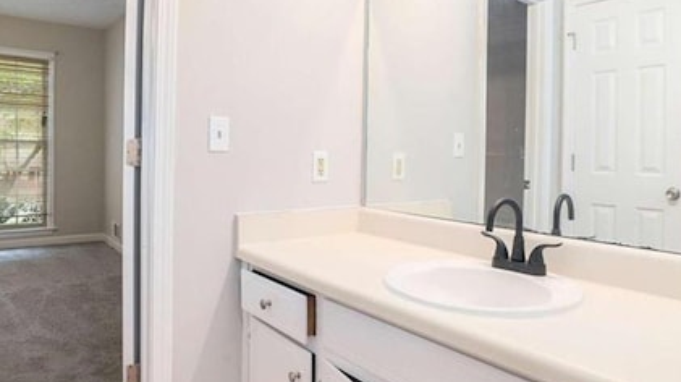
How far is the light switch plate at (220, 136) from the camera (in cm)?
162.5
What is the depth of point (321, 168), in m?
1.872
